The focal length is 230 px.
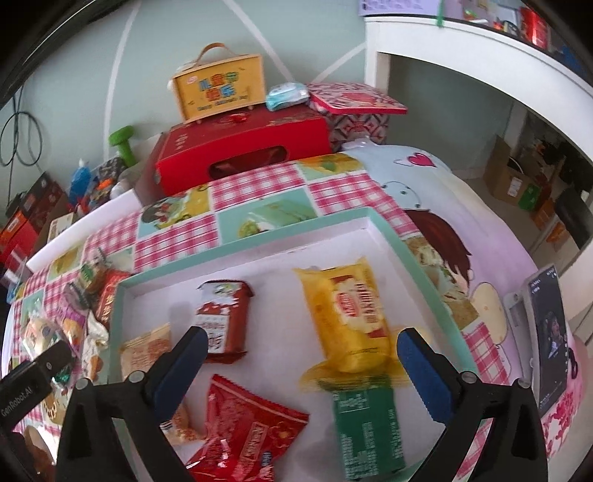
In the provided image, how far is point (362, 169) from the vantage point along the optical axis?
0.310 m

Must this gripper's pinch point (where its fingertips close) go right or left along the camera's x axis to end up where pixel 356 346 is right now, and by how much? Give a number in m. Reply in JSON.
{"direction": "right", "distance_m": 0.032}

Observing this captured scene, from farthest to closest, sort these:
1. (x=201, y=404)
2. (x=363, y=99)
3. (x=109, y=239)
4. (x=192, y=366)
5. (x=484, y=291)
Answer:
1. (x=363, y=99)
2. (x=109, y=239)
3. (x=484, y=291)
4. (x=201, y=404)
5. (x=192, y=366)

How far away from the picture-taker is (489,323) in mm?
163

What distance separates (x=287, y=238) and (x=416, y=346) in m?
0.170

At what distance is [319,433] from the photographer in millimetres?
133

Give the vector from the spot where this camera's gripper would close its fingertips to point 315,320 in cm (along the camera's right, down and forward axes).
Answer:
(1.0, 0.8, 3.8)

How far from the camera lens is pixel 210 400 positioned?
0.406ft

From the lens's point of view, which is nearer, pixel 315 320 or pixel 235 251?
pixel 315 320

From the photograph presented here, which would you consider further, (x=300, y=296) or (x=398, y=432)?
(x=300, y=296)

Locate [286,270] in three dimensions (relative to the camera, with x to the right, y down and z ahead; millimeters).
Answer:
(-14, 9, 220)

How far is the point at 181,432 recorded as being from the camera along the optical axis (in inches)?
4.57

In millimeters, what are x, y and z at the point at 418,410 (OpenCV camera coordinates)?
(92, 116, 132)

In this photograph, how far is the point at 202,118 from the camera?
0.453 metres

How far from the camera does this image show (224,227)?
0.263 meters

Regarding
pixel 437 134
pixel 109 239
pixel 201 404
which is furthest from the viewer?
pixel 437 134

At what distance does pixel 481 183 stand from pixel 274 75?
1.376m

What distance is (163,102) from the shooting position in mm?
408

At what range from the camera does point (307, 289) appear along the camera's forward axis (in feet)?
0.584

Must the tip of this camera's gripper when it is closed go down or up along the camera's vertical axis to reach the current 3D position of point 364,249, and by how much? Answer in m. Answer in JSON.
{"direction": "up", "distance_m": 0.049}

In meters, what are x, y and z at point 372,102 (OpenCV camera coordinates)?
(0.155, -0.342, 0.388)

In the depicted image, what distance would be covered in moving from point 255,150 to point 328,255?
272mm

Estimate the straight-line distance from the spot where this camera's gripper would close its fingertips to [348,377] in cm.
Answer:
5.0

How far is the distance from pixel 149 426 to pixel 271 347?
0.140 m

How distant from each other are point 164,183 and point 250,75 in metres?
0.307

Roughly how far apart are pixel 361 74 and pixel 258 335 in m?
0.748

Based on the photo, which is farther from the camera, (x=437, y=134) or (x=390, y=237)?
(x=437, y=134)
